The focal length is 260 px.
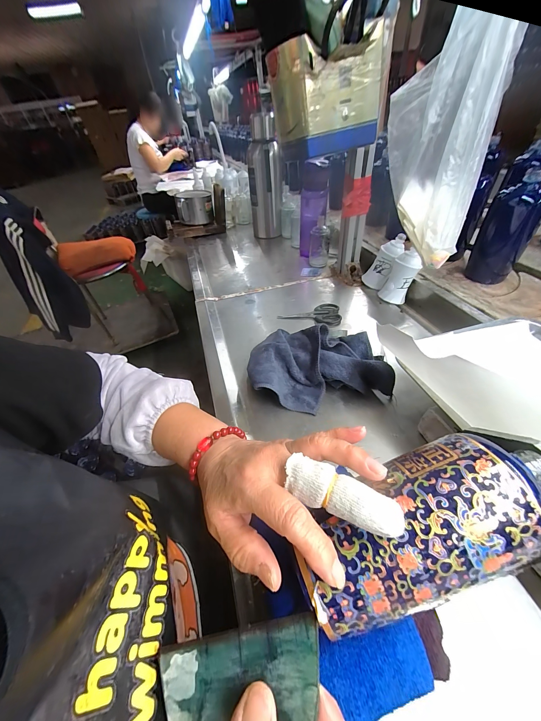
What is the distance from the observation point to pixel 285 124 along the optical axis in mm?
458

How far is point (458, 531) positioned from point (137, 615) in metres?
0.205

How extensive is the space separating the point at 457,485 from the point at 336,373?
8.89 inches

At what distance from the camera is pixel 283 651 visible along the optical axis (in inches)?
5.93

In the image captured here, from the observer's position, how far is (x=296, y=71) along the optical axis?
1.331 ft

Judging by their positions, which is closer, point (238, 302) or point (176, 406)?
point (176, 406)

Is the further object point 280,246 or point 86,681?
point 280,246

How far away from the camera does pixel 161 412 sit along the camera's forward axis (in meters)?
0.275

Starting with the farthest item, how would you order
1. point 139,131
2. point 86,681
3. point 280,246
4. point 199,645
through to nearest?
point 139,131
point 280,246
point 199,645
point 86,681

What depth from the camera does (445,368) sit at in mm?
257

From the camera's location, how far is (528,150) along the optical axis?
2.030 feet

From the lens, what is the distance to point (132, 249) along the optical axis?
1423 millimetres

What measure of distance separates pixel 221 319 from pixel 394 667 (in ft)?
1.787

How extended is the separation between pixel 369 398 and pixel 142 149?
272.7 cm

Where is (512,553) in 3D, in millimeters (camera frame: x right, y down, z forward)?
(142, 114, 152)

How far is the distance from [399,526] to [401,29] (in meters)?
0.673

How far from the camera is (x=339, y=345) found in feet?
1.344

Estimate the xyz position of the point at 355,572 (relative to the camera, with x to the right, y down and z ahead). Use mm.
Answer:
(52, 128, 157)

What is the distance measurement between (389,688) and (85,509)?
0.225m

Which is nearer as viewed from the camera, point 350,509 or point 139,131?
point 350,509

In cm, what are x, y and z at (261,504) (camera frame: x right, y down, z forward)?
(-0.6, 9.1, 16.3)

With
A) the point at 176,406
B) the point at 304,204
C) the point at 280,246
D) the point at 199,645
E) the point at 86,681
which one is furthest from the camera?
the point at 280,246

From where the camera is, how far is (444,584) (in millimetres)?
152
